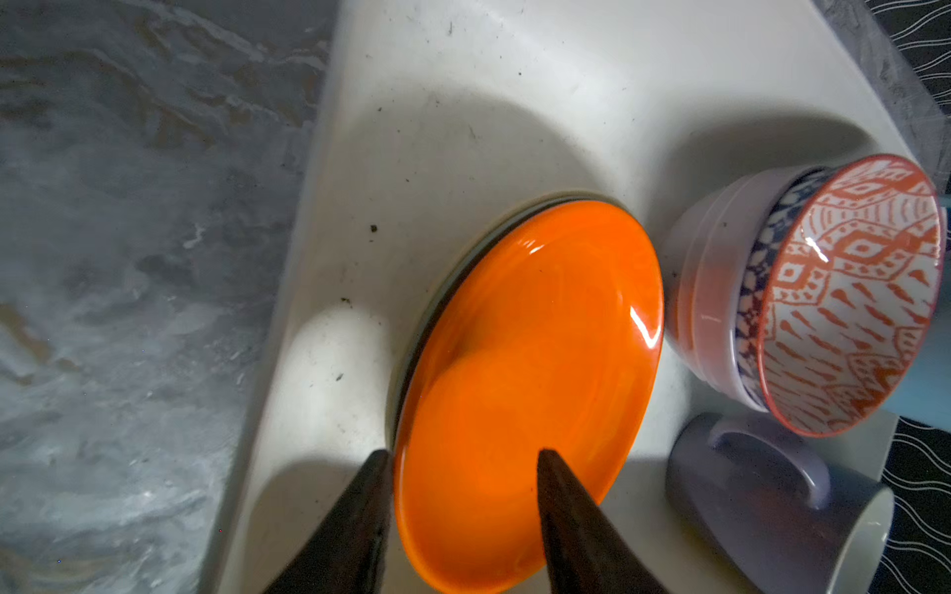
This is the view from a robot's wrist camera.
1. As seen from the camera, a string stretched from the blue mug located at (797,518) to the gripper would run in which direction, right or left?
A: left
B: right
A
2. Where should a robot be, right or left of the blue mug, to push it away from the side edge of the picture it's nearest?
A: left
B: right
B
